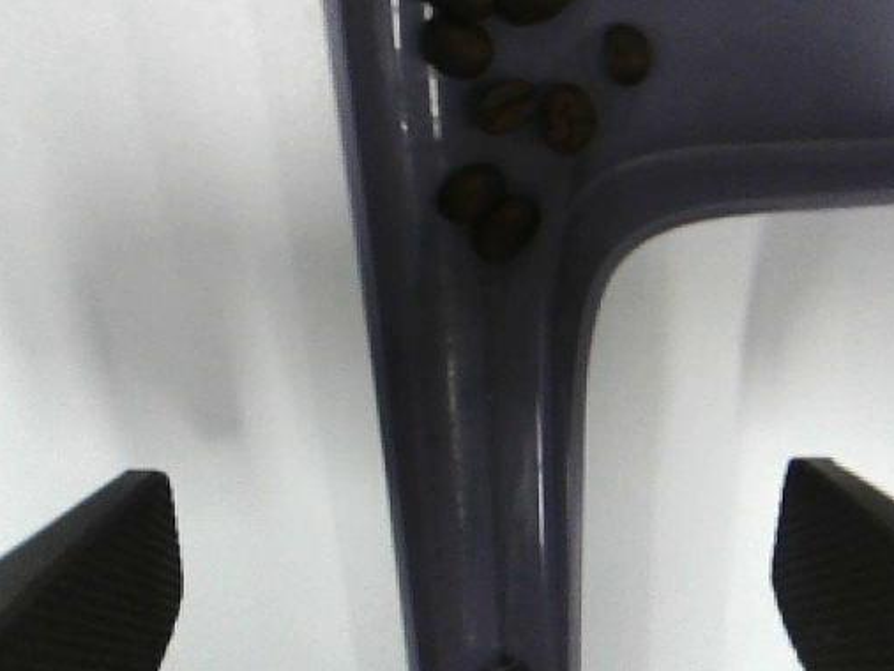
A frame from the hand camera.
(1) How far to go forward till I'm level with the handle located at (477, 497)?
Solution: Around 1.6 in
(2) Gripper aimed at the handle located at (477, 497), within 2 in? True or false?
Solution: True
